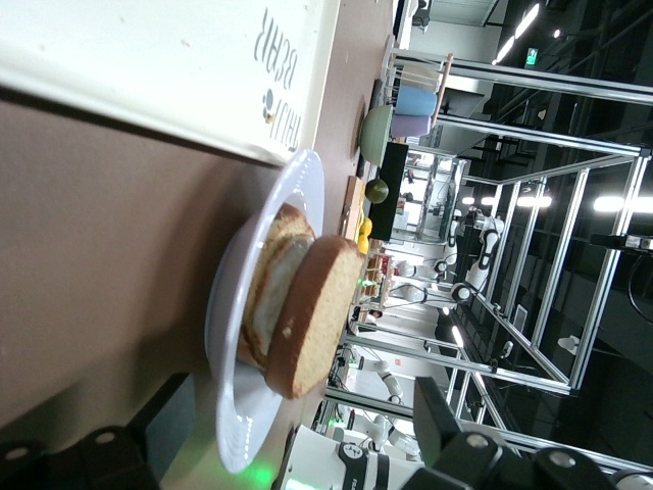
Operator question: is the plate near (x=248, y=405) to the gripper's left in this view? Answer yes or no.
yes
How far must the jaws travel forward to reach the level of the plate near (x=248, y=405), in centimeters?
10.8cm
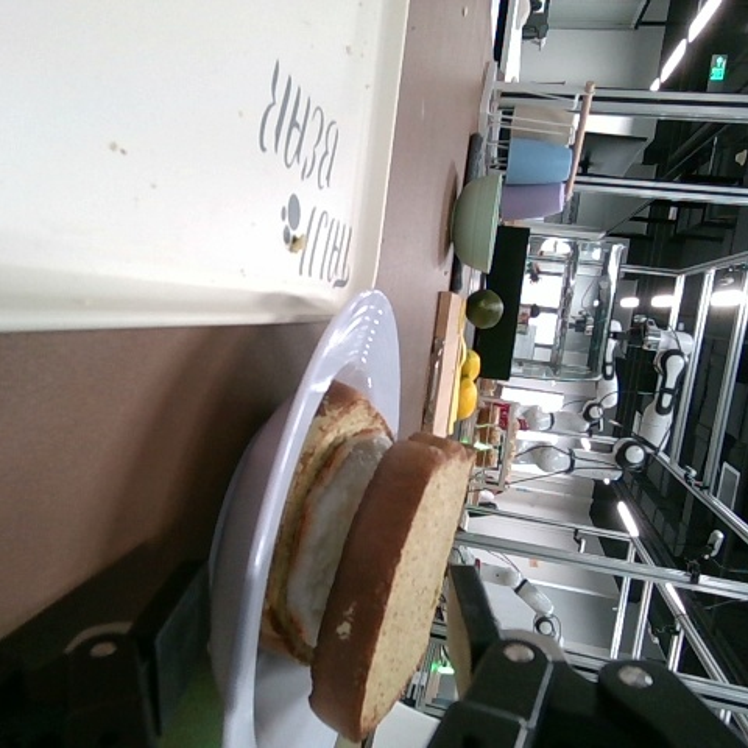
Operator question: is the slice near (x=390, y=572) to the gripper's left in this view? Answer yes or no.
no
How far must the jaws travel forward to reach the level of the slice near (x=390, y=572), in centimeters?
3.2cm
